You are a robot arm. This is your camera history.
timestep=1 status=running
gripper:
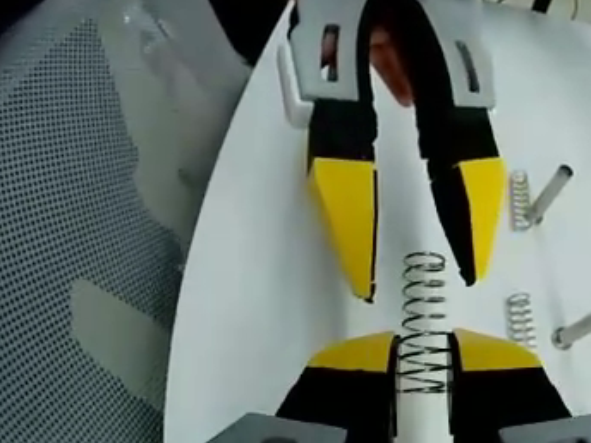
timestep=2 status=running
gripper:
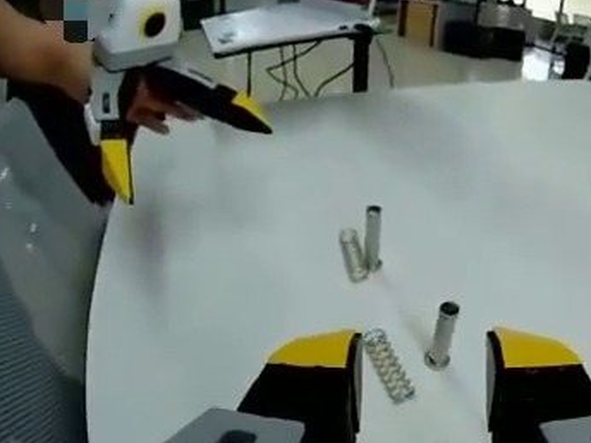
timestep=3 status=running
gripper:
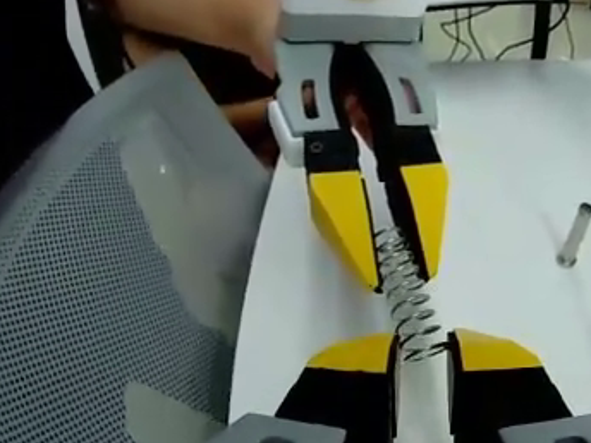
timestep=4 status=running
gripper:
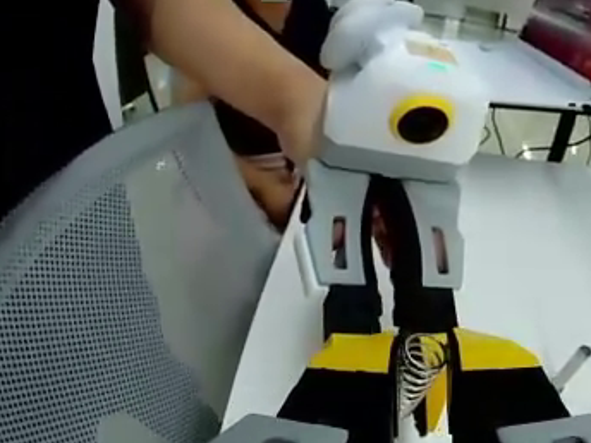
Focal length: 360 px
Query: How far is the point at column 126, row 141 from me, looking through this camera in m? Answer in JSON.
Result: {"result_m": 0.244}
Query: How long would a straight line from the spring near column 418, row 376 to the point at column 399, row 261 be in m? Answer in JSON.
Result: {"result_m": 0.063}
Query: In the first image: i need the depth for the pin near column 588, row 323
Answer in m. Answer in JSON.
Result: {"result_m": 0.150}
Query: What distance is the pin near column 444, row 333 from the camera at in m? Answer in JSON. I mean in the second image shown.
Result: {"result_m": 0.190}
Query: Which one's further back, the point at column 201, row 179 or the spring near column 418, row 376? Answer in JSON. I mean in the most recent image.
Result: {"result": "point at column 201, row 179"}
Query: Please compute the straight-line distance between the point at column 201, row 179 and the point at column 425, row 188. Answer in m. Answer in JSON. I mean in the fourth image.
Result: {"result_m": 0.198}
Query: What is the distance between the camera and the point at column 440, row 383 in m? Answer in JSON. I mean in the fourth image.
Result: {"result_m": 0.140}
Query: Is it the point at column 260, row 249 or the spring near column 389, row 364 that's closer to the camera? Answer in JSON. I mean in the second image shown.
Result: {"result": "spring near column 389, row 364"}
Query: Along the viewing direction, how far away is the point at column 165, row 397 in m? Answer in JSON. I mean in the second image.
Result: {"result_m": 0.213}
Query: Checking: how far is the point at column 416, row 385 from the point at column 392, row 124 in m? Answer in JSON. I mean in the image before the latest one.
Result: {"result_m": 0.154}
